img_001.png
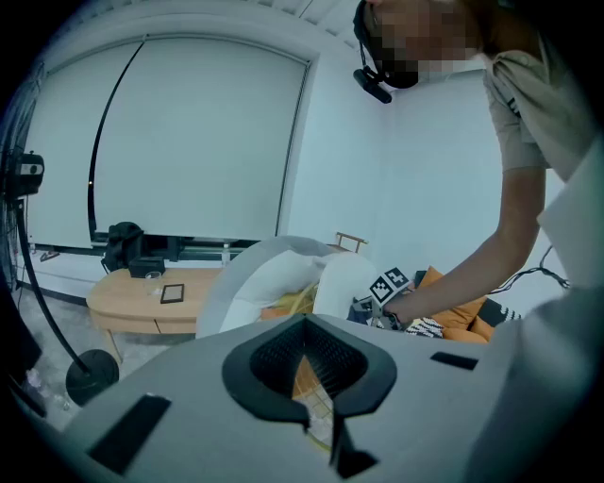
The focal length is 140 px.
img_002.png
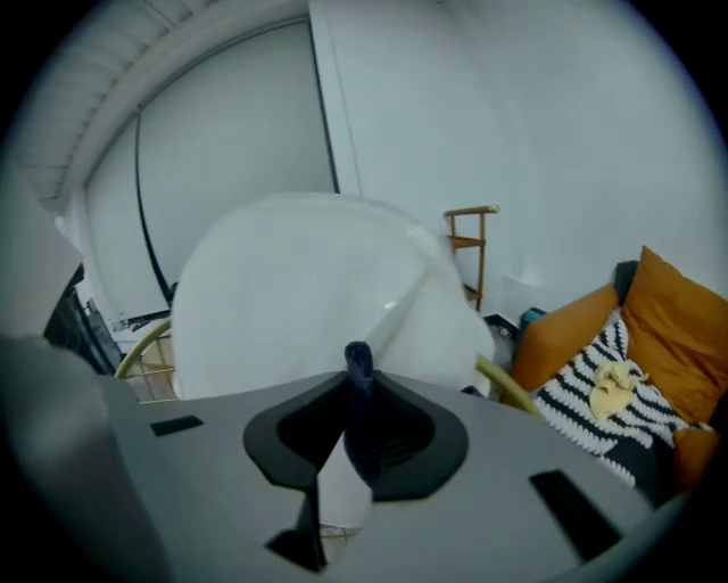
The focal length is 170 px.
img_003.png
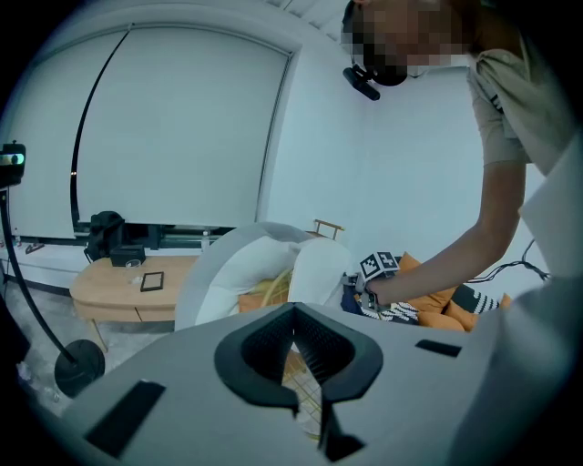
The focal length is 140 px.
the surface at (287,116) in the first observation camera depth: 40.6 inches
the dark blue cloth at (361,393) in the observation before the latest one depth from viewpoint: 3.6 inches
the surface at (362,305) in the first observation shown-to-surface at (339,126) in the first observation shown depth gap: 27.6 inches
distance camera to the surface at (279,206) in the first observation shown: 48.7 inches
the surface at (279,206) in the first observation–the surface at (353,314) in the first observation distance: 41.4 inches
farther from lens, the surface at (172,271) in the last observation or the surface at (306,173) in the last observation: the surface at (306,173) in the last observation
